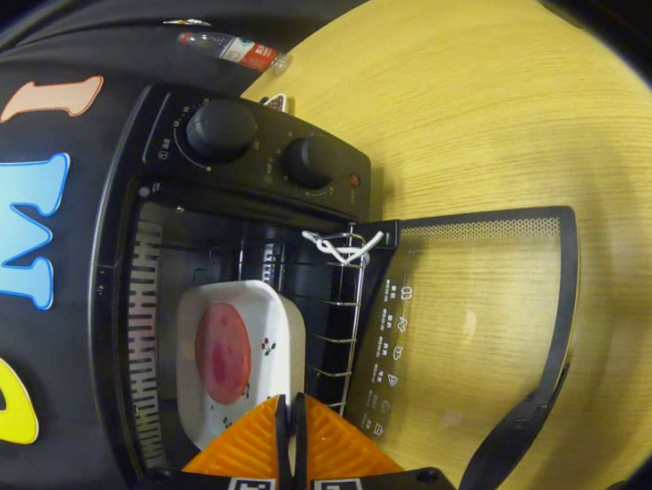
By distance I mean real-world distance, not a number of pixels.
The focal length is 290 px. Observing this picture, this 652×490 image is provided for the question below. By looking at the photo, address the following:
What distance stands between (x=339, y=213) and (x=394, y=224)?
0.039 m

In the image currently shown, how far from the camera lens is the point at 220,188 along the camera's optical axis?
140 mm

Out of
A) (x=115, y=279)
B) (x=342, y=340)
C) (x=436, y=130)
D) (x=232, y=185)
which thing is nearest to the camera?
(x=115, y=279)

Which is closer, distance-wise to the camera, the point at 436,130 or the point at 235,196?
the point at 235,196

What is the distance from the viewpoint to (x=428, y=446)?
12.8cm

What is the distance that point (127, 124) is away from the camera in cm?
11.0

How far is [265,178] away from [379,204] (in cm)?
10.5

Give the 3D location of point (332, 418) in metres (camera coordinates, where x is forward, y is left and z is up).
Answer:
(0.105, -0.005, -0.086)

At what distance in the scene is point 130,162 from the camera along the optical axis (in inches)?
4.32

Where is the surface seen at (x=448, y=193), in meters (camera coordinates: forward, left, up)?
(0.184, -0.085, 0.043)

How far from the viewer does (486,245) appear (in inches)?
6.11

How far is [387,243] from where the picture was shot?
16.8 cm

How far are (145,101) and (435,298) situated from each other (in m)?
0.215

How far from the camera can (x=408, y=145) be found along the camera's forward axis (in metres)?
0.221

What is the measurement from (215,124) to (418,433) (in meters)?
0.237

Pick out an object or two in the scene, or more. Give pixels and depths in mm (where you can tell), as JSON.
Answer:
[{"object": "rack", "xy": [344, 311], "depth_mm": 176}, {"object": "oven", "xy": [219, 248]}, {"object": "worktop", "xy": [523, 105]}]

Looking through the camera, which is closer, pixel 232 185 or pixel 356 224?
pixel 232 185

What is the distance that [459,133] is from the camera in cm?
18.7
